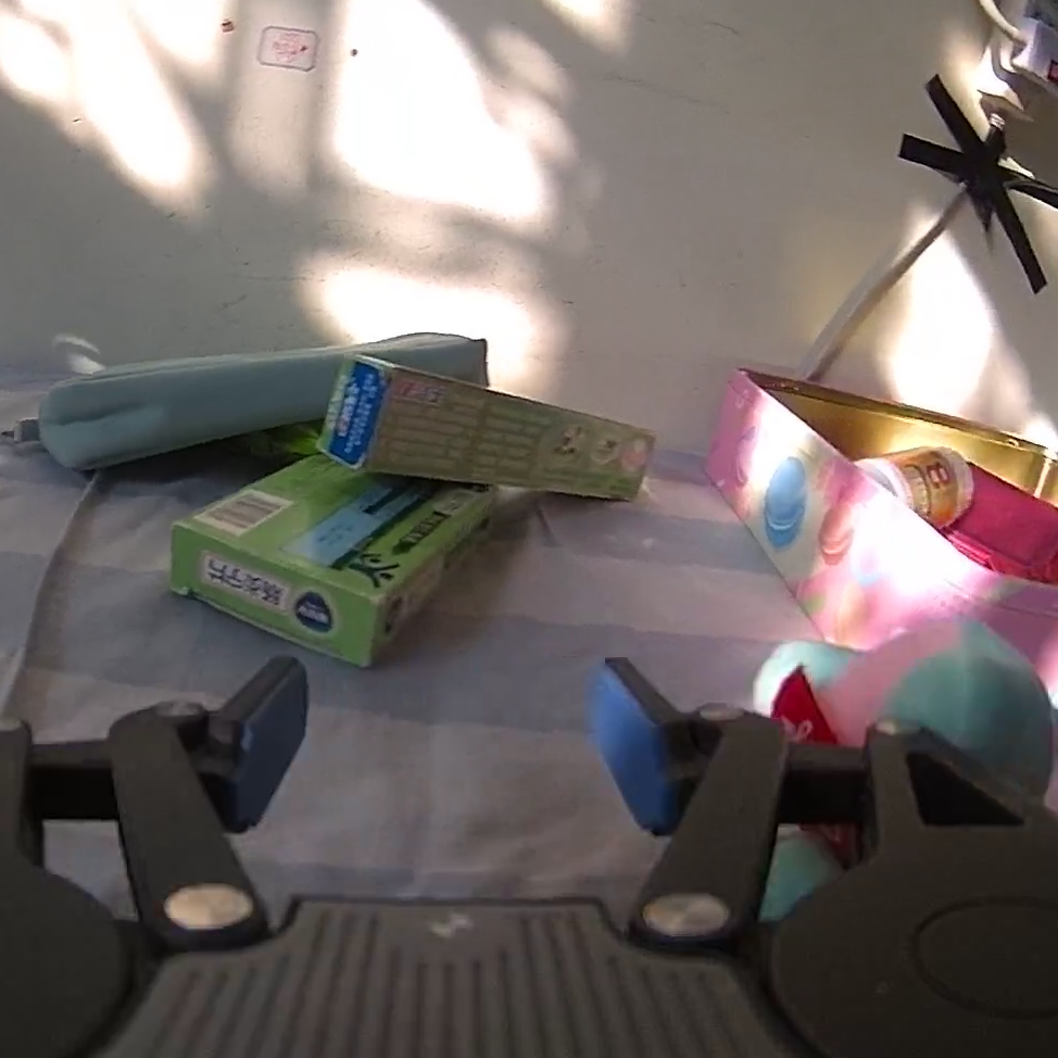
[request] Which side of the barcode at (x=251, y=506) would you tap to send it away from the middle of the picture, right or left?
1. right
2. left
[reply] 1
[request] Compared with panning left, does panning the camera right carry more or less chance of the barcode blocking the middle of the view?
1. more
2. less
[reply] 2
